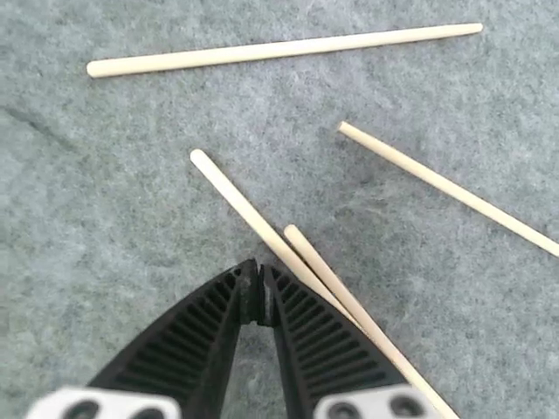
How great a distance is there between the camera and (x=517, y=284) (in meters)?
0.197

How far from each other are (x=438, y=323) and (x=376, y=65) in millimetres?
123

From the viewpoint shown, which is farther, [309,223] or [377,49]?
[377,49]

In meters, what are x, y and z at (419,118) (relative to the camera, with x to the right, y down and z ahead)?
(0.064, -0.045, 0.193)

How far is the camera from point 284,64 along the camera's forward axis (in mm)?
174

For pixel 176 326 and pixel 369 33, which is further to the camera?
pixel 369 33

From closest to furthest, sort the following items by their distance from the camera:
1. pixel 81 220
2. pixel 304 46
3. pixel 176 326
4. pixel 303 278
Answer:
1. pixel 176 326
2. pixel 81 220
3. pixel 303 278
4. pixel 304 46

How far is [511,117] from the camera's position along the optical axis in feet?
0.707

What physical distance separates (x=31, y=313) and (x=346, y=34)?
0.561ft

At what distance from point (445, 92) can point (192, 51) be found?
126mm

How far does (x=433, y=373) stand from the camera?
6.76 inches

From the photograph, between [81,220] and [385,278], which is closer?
[81,220]

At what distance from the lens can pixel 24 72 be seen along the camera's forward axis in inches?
5.38

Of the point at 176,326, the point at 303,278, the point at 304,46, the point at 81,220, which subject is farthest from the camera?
the point at 304,46

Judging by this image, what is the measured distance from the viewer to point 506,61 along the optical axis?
0.222m

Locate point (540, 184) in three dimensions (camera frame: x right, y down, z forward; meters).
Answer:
(0.136, -0.014, 0.214)

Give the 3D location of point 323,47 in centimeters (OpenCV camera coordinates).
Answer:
(1.6, -7.4, 17.9)

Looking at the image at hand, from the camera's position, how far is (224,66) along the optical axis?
0.537ft

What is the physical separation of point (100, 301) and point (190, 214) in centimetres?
4.2

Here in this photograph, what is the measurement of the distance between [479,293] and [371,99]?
105 mm

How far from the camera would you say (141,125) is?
148 mm

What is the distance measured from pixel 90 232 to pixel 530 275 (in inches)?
8.00

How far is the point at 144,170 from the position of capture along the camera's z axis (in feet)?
0.475
